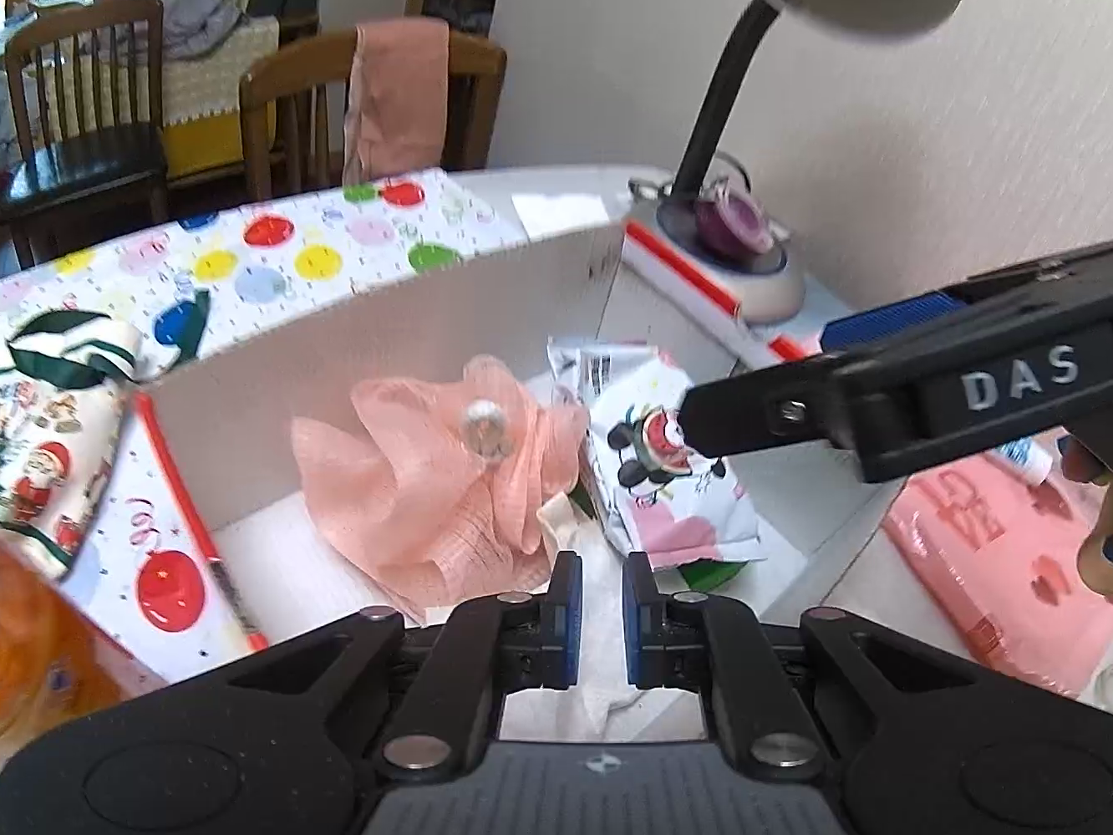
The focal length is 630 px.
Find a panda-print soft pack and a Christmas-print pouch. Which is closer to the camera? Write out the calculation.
Panda-print soft pack: at (670, 503), depth: about 27.6 cm
Christmas-print pouch: at (62, 469), depth: about 22.5 cm
Compare the depths: 22.5 < 27.6
Answer: Christmas-print pouch
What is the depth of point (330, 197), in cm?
48.8
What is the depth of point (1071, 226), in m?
0.42
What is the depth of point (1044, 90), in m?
0.39
